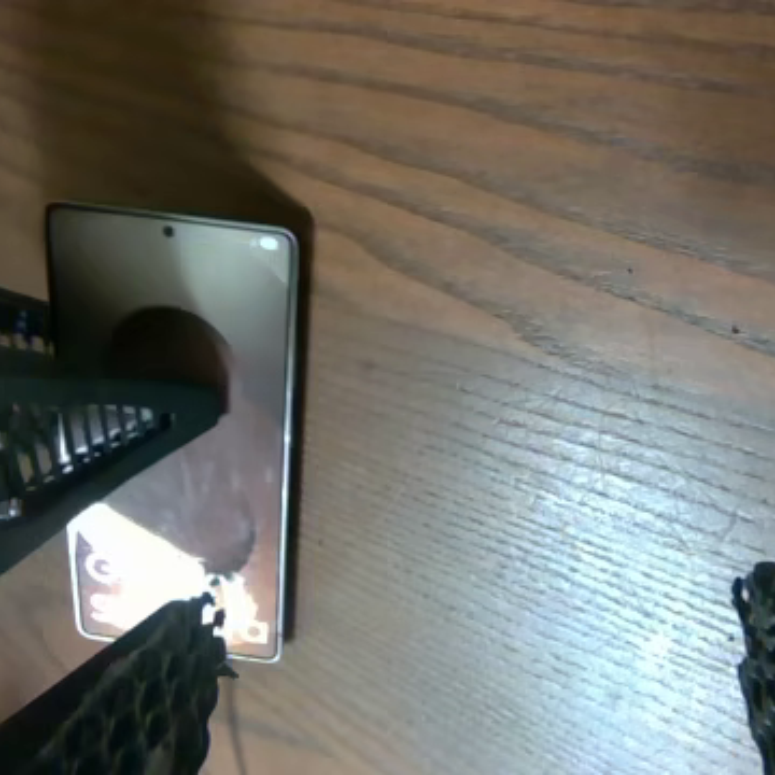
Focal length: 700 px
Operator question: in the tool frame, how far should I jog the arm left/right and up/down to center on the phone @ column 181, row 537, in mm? left 97, down 82
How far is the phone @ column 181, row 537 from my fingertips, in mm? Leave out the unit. 183
